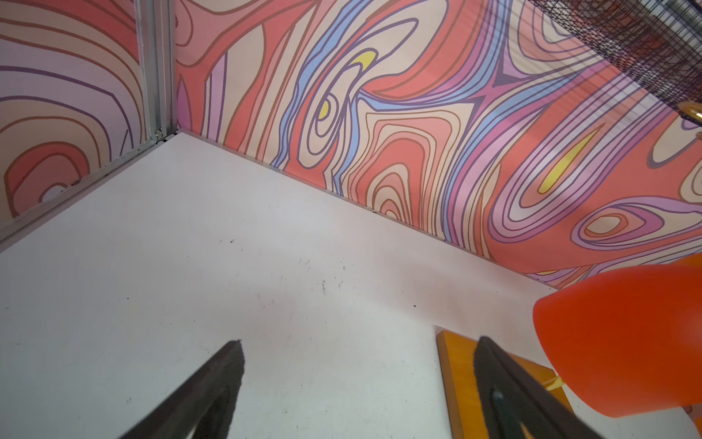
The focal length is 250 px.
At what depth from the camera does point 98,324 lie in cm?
21.9

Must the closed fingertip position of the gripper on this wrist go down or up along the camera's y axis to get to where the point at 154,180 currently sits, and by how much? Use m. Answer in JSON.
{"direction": "up", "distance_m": 0.097}

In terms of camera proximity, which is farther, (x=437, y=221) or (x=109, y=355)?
(x=437, y=221)

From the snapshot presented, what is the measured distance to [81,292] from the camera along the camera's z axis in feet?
0.753

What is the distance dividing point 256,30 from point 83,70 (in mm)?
225

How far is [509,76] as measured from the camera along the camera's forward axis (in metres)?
0.411

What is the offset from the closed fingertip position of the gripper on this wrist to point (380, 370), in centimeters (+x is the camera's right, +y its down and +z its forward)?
(3.5, 12.5, 20.3)

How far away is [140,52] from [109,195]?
0.725 ft

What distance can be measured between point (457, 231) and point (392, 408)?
16.51 inches

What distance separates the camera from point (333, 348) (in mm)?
292

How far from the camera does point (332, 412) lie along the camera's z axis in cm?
24.7

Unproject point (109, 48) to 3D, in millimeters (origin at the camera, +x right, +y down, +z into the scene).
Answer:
(-322, -208, 324)

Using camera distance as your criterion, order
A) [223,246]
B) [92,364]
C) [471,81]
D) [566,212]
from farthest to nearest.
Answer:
[566,212] > [471,81] > [223,246] > [92,364]

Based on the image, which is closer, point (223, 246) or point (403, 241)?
point (223, 246)

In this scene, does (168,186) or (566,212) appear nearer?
(168,186)

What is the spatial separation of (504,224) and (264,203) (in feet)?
1.764

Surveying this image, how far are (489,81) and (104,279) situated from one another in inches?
22.80

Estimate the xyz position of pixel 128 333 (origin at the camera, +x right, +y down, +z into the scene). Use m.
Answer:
(-0.204, 0.101, 0.223)

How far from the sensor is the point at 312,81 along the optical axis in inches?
16.62

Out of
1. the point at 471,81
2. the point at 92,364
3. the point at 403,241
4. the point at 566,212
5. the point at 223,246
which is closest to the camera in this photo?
the point at 92,364

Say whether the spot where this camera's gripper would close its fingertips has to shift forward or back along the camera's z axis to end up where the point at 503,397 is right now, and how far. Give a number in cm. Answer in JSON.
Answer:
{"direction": "back", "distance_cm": 2.5}

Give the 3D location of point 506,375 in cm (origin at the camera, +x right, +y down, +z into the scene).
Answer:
(4.6, 4.4, 7.2)

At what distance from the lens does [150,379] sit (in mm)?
209

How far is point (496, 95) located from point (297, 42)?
34.9 centimetres

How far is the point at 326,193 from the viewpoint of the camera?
1.755ft

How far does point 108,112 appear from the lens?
0.355 m

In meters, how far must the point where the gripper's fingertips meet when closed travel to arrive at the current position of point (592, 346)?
0.183
